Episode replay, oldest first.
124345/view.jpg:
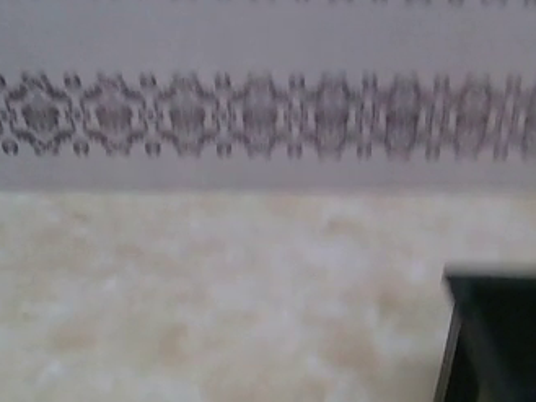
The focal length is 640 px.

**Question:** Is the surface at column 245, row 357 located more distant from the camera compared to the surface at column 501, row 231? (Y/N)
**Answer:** N

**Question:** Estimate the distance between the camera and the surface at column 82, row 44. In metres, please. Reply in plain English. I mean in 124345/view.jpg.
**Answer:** Close to 0.502 metres.

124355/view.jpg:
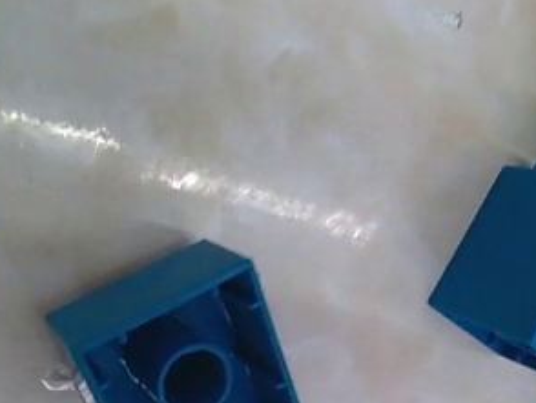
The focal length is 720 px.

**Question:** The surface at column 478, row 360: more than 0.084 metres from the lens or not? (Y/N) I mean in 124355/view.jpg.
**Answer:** Y

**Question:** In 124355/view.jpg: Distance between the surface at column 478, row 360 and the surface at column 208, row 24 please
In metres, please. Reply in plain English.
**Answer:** About 0.105 metres apart.

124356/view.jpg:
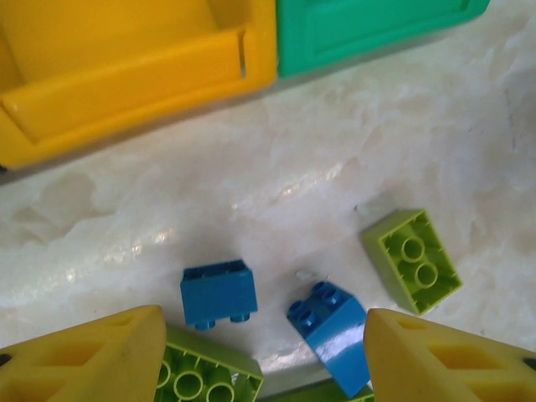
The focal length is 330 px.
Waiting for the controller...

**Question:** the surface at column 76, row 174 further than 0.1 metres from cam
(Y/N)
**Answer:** Y

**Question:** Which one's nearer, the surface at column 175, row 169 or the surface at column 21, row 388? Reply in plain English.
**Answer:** The surface at column 21, row 388 is closest.

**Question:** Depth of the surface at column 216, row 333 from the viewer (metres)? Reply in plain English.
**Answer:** The camera is 0.174 metres from the surface at column 216, row 333.

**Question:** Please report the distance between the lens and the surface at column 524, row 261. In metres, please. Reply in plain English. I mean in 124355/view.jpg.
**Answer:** 0.151 metres.

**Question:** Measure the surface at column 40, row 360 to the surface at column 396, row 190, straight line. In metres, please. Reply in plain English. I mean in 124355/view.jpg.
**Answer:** Roughly 0.081 metres in a straight line.

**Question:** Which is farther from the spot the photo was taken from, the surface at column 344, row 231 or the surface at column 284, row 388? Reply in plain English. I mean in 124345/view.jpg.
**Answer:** The surface at column 344, row 231, I'd say.

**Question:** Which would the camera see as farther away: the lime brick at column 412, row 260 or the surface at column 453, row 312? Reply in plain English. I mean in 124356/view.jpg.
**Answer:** My answer is the surface at column 453, row 312.

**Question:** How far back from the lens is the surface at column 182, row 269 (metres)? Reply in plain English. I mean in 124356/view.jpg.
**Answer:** About 0.171 metres from the camera.

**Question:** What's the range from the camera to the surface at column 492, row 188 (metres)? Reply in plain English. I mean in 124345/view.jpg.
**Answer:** Close to 0.569 metres.

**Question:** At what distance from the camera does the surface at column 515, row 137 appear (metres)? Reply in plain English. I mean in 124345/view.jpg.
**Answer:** 0.545 metres from the camera.

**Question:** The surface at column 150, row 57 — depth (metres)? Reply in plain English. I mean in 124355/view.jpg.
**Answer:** Estimated at 0.127 metres.

